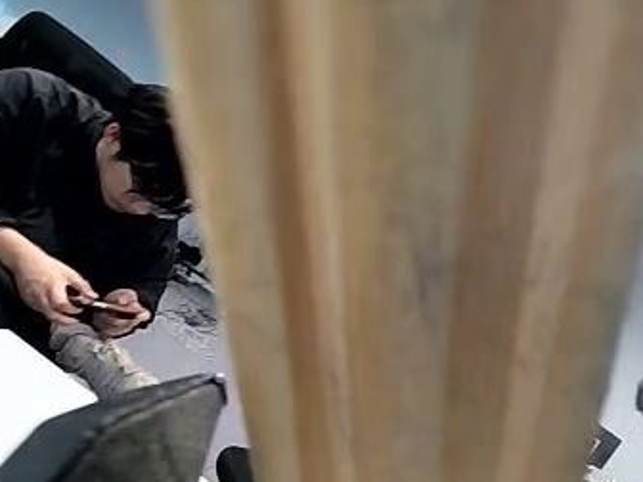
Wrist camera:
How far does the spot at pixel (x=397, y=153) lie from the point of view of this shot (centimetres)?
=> 5
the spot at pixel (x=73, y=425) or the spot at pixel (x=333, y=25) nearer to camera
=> spot at pixel (x=333, y=25)
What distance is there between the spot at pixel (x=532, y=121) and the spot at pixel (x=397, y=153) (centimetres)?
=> 1
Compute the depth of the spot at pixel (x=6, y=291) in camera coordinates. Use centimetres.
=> 107
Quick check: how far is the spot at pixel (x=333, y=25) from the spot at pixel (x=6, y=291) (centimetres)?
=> 115
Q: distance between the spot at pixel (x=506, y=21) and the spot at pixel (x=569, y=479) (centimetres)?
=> 5
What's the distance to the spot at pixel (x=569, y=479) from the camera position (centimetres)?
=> 6
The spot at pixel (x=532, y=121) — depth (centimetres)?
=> 4
